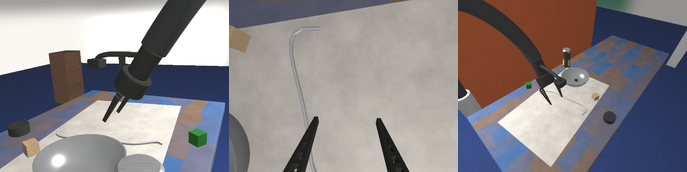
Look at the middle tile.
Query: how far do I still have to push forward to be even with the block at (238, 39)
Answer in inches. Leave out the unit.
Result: 3.3
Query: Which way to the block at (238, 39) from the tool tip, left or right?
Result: left
